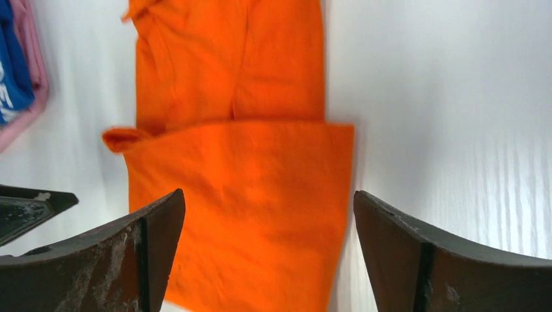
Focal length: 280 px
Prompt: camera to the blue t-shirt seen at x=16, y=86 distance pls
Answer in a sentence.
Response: The camera sees the blue t-shirt seen at x=16, y=86 at a depth of 37.2 cm.

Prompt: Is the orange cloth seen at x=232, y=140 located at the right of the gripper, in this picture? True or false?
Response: false

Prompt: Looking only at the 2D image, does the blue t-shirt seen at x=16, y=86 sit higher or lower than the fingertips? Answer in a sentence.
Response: In the 2D image, the blue t-shirt seen at x=16, y=86 appears higher than the fingertips.

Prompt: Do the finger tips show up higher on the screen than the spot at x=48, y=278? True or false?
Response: True.

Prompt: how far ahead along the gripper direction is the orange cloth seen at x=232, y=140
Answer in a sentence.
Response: The remaining forward travel before the fingers are even with the orange cloth seen at x=232, y=140 is 8.2 cm.

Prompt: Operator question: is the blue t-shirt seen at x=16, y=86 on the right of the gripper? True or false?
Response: false

